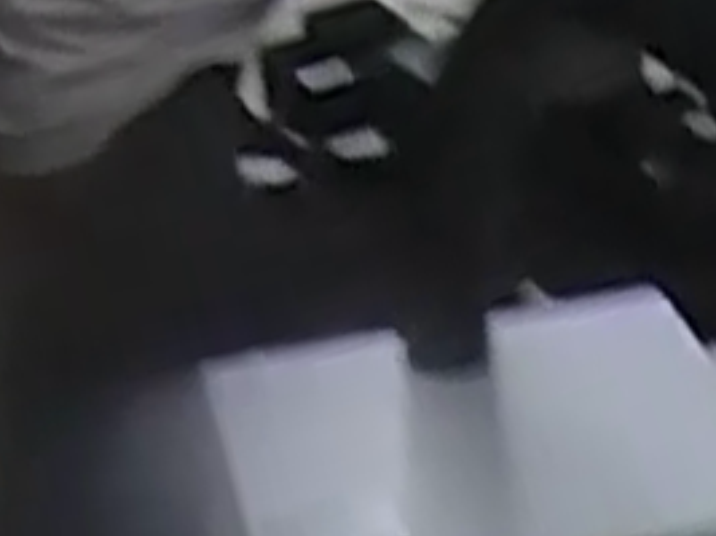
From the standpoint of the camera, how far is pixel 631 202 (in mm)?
888

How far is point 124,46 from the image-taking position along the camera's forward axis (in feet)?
4.659

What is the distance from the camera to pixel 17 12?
1445mm

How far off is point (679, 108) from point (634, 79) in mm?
28

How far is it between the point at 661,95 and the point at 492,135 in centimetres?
7.5

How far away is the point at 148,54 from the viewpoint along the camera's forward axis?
1.423m

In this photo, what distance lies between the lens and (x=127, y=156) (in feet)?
4.806

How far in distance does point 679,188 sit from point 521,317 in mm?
237

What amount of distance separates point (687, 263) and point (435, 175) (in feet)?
0.400

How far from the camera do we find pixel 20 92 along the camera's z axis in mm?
1511

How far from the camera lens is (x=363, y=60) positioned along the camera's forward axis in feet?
3.320

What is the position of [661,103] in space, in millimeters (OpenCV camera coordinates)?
(132, -72, 917)

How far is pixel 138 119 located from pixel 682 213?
0.637 meters

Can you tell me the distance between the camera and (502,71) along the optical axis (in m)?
0.910

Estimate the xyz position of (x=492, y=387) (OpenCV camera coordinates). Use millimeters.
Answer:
(42, 38, 654)

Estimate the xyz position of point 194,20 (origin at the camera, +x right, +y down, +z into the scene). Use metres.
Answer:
(-0.113, -0.172, 1.389)

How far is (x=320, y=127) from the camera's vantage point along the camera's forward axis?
101.6cm
